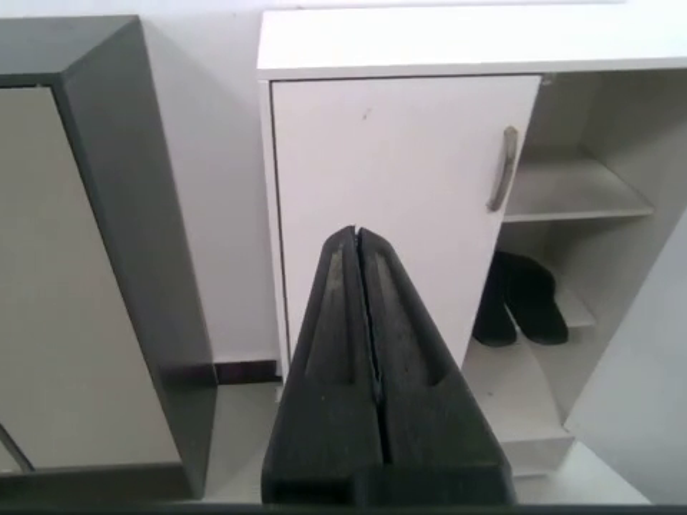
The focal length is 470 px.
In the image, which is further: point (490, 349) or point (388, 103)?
point (490, 349)

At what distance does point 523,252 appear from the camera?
0.90 metres

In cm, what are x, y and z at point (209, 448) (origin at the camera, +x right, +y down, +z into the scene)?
(-26.5, 37.7, 92.5)

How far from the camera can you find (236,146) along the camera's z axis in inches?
28.33

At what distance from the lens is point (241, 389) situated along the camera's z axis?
1.02 metres

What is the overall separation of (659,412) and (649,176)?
0.32 metres

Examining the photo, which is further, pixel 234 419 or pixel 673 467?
pixel 234 419

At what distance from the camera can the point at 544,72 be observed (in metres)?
0.43

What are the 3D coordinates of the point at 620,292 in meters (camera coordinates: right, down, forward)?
(0.388, 0.049, 0.690)

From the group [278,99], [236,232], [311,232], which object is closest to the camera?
[278,99]

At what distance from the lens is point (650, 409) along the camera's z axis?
2.246 feet

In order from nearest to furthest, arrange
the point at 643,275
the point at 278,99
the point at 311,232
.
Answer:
the point at 278,99 < the point at 311,232 < the point at 643,275

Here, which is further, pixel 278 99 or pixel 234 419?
pixel 234 419

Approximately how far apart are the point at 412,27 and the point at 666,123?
0.33m

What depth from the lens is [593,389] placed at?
2.481 ft

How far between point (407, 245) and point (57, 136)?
352 mm

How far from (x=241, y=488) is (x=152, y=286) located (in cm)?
47.3

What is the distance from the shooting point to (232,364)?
3.285ft

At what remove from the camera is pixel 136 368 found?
1.990ft

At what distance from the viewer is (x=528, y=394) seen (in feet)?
2.93

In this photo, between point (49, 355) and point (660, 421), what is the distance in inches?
32.20

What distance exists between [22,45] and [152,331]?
345 mm

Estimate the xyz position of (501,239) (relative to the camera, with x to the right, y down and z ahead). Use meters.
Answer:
(0.286, -0.033, 0.887)
